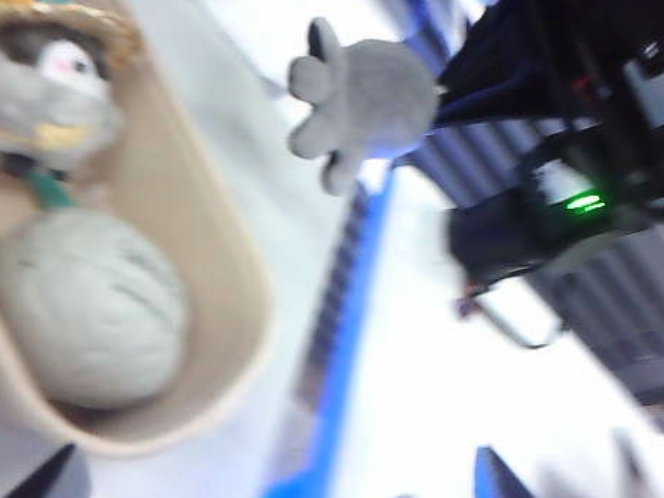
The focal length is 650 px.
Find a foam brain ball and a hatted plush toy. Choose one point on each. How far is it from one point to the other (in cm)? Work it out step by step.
Foam brain ball: pixel (92, 300), depth ≈ 19.6 cm
Hatted plush toy: pixel (22, 59), depth ≈ 20.5 cm
Difference in the image plane ≈ 7.8 cm
Depth difference = 20.5 - 19.6 = 0.9 cm
Distance = sqrt(difference in the image plane^2 + depth difference^2) = sqrt(7.8^2 + 0.9^2) = 7.9 cm
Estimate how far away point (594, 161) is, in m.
0.415
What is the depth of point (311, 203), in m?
0.395
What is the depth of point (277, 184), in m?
0.377
